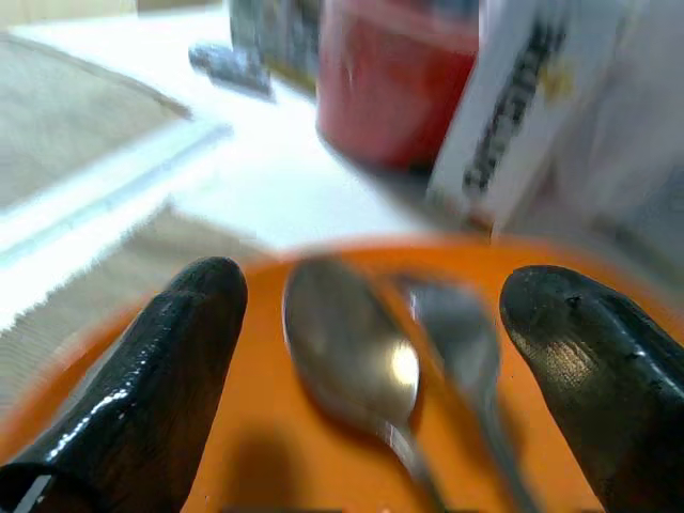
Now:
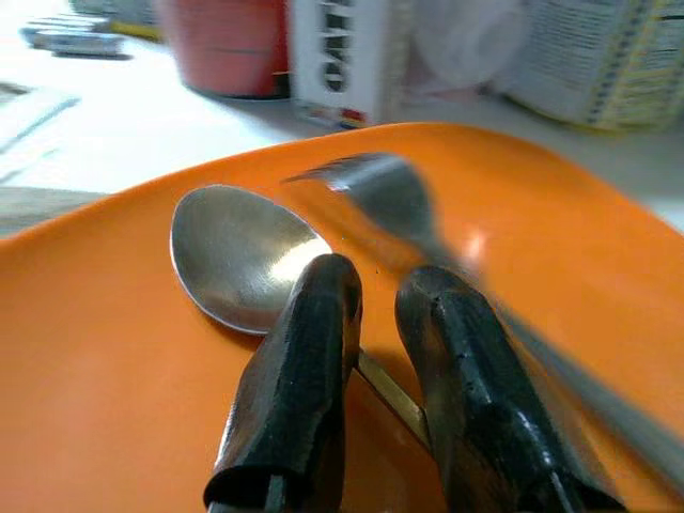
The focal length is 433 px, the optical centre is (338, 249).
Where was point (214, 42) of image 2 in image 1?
[368, 111]
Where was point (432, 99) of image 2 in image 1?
[552, 211]
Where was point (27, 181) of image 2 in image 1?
[190, 208]
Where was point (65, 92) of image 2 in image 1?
[220, 119]
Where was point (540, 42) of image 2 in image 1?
[679, 188]
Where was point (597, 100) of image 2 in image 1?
out of view
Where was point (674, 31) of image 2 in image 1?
out of view
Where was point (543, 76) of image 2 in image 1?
[672, 220]
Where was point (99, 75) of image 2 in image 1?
[249, 107]
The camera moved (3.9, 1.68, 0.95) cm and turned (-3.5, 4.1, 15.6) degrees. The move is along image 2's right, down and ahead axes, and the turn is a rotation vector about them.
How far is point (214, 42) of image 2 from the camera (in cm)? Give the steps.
In image 1: (368, 111)
Lens distortion: small
Without the rotation = (368, 111) rotated by (3.5, -4.1, -15.6) degrees = (295, 83)
Shift in x = 295 - 214 = 81 px
Pixels from centre = 295 - 338 = -43 px
Depth = (focal length · move right - pixels from centre · move ahead) / shift = (433 · 3.9 - (-43) · 0.95) / 81 = (1688.7 - (-40.85)) / 81 = 1729.55 / 81 = 21.4 cm
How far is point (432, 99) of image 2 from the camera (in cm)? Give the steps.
In image 1: (552, 211)
Lens distortion: small
Without the rotation = (552, 211) rotated by (3.5, -4.1, -15.6) degrees = (496, 135)
Shift in x = 496 - 432 = 64 px
Pixels from centre = 496 - 338 = 158 px
Depth = (focal length · move right - pixels from centre · move ahead) / shift = (433 · 3.9 - 158 · 0.95) / 64 = (1688.7 - 150.1) / 64 = 1538.6 / 64 = 24.0 cm
